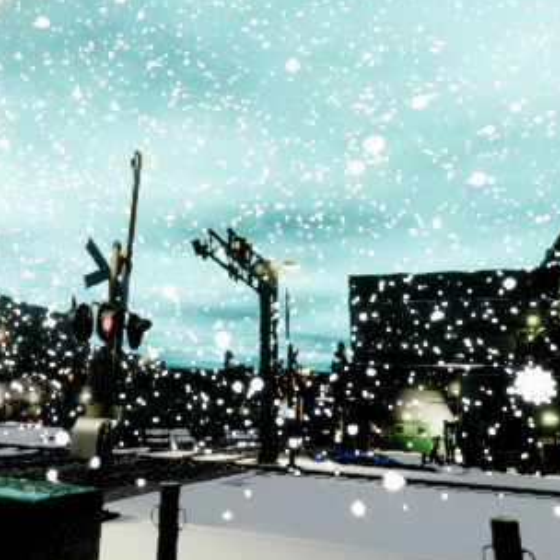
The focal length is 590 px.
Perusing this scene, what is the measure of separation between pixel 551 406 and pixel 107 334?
3210 cm

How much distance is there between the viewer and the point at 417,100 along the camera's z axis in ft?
23.2

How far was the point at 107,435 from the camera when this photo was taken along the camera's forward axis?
10.4 m

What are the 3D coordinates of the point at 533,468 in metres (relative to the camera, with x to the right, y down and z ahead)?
(11.97, 9.16, 33.40)

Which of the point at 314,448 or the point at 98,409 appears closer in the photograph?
the point at 98,409

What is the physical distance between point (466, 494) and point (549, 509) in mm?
3130

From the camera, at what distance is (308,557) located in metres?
9.11

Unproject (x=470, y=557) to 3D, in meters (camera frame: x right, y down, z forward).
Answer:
(3.13, 4.80, 11.72)

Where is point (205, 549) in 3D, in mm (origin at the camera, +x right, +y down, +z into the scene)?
(-1203, 3903, 8932)

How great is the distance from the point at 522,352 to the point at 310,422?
2161cm

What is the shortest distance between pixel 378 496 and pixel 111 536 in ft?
41.3

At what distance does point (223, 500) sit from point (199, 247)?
9.59 m

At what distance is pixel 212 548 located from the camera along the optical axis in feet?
29.9

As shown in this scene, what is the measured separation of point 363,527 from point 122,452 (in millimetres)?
17334

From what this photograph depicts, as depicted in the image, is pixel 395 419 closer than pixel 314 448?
No

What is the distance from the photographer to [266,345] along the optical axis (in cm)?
2845

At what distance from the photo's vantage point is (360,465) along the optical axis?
29.4 m

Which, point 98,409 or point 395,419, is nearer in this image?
point 98,409

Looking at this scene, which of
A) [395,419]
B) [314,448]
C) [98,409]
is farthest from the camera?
[395,419]

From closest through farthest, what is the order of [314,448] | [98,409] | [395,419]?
[98,409] → [314,448] → [395,419]

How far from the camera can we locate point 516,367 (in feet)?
169

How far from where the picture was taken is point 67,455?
2497cm

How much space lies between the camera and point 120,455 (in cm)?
2579
